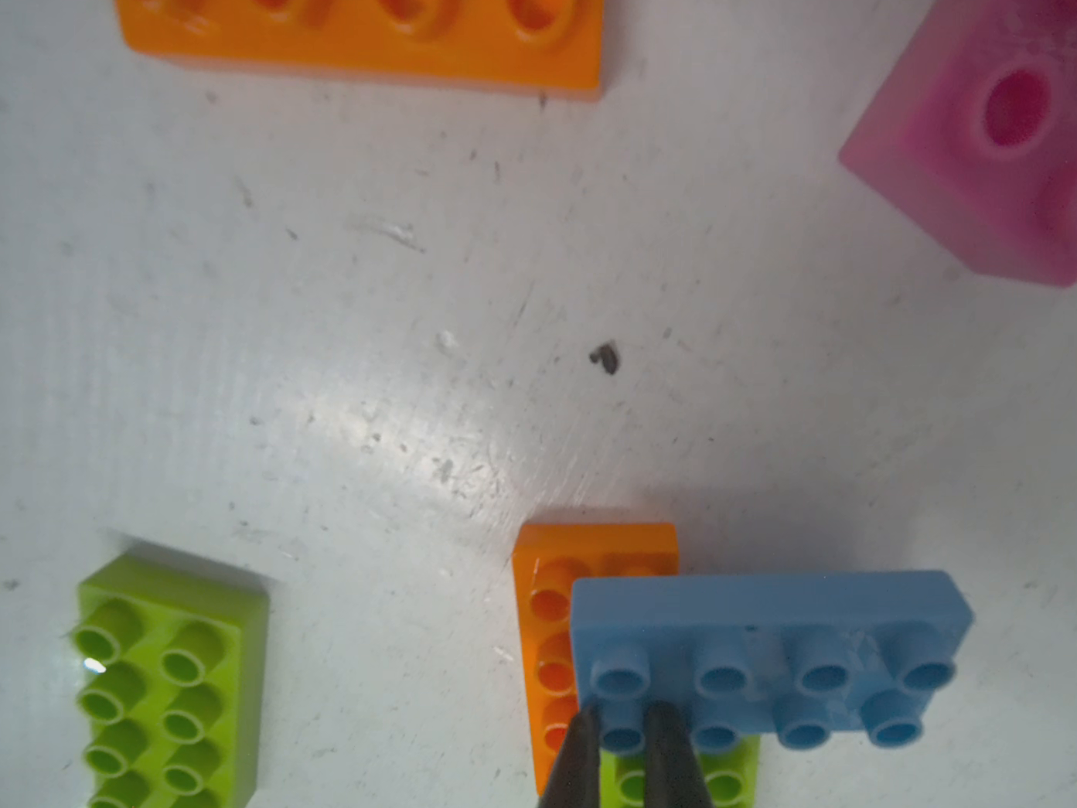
> If someone behind the camera can't find the blue brick located at x=800, y=658, should I say check to the right or left of the orange brick located at x=465, y=17?
right
> Sweeping across the picture rightward, which of the orange brick located at x=465, y=17 or the blue brick located at x=800, y=658 gets touched first?
the orange brick
> After a quarter turn clockwise of the image, which of the blue brick located at x=800, y=658 or the orange brick located at x=465, y=17 lies closer to the right edge?
the orange brick
